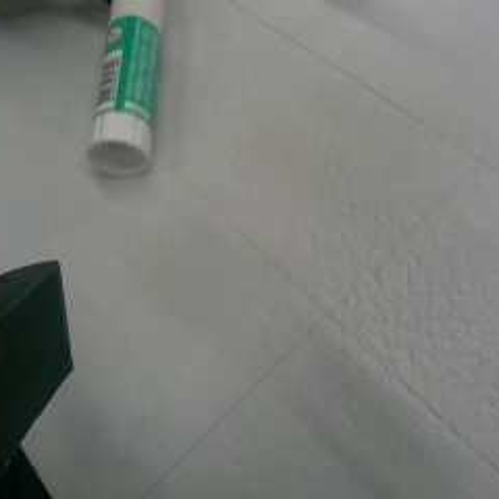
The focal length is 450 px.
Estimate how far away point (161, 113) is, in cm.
21.1
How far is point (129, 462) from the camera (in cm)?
14.9
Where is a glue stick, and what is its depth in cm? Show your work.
Pixel: (119, 152)
Edge pixels: (100, 84), (154, 89)
Size in pixels = sqrt((154 - 100)^2 + (89 - 84)^2) = 54 px
Actual size ≈ 2.2 cm
Depth = focal length * actual size / size in pixels = 450 * 2.2 / 54 = 18.3 cm
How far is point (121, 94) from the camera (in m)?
0.185
